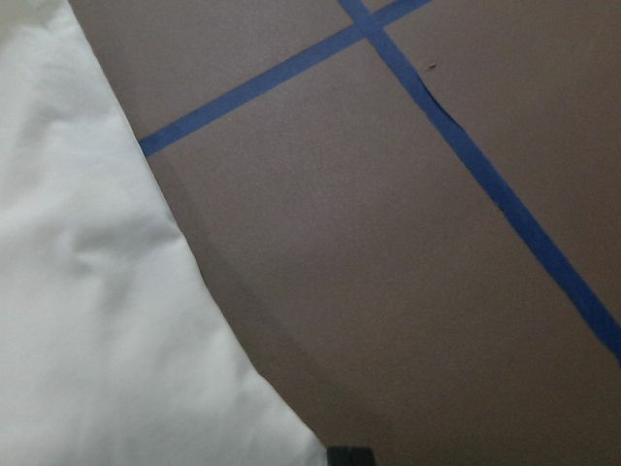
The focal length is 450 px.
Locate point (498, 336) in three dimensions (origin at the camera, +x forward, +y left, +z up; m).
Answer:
(0.176, -0.073, -0.041)

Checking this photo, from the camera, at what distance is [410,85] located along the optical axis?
21.3 cm

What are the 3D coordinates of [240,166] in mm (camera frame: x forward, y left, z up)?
(208, 33, 30)

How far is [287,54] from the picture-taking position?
0.737 ft

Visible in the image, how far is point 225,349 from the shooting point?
0.179 m

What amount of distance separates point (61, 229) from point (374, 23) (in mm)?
178

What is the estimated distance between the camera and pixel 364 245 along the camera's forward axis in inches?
7.56

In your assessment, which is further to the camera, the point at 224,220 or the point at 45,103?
the point at 45,103

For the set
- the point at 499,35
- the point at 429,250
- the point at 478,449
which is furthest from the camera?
the point at 499,35

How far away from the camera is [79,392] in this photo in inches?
7.02

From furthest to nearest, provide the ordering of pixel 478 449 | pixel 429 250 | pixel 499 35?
pixel 499 35 > pixel 429 250 > pixel 478 449

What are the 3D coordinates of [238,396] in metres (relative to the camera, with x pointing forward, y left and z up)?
(0.174, 0.029, -0.064)

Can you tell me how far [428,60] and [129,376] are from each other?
19.4 cm

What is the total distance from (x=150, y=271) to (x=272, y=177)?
0.219ft

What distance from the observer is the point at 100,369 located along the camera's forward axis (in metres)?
0.181

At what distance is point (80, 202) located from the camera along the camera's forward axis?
20.2 centimetres

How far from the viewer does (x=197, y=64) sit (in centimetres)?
22.8

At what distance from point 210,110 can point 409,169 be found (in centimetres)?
10.0

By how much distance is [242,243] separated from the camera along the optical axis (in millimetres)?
197

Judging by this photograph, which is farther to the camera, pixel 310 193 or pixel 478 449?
pixel 310 193

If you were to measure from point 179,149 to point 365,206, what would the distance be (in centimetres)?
9.3

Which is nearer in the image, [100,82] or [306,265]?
[306,265]

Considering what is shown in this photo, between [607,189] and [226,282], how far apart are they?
167 millimetres
